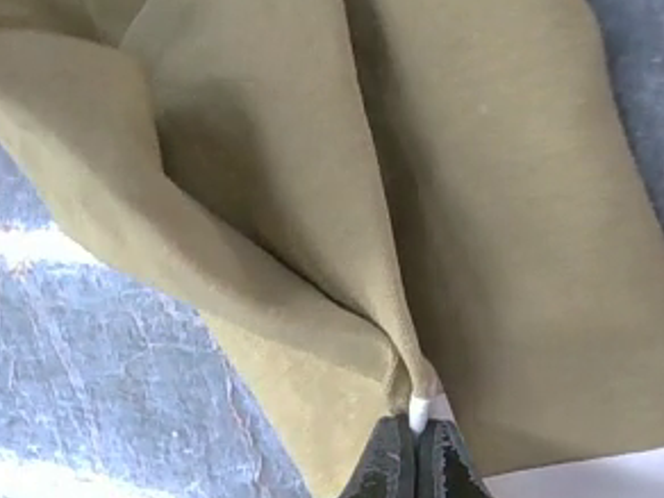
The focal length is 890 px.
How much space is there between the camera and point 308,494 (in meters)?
0.200

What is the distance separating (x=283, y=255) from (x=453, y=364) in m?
0.036

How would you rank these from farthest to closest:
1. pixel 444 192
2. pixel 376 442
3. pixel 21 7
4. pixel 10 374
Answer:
1. pixel 10 374
2. pixel 21 7
3. pixel 444 192
4. pixel 376 442

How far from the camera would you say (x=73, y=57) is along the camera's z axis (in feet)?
0.545

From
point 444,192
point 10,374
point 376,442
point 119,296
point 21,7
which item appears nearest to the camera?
point 376,442

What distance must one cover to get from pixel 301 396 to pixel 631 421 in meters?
0.061

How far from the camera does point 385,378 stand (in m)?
0.148

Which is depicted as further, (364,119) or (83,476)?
(83,476)

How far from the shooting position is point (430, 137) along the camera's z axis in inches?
6.05

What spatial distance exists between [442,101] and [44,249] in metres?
0.120

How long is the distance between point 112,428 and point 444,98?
12.7 centimetres

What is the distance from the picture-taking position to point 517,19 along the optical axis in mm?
146

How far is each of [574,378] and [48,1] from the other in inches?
5.10

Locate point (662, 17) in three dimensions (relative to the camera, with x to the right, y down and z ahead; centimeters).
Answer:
(5.6, -3.9, 14.8)

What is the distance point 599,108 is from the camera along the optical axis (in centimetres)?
14.6

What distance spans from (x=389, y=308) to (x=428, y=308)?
0.046 ft

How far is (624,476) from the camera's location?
0.146 m

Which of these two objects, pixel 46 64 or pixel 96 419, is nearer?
pixel 46 64

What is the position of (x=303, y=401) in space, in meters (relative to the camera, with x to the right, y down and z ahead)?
(-0.005, 0.029, 0.168)

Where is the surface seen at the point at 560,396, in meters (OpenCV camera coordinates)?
(0.039, 0.025, 0.147)

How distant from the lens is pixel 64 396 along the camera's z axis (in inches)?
9.19

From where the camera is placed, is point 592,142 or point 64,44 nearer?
point 592,142

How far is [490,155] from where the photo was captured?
0.149m
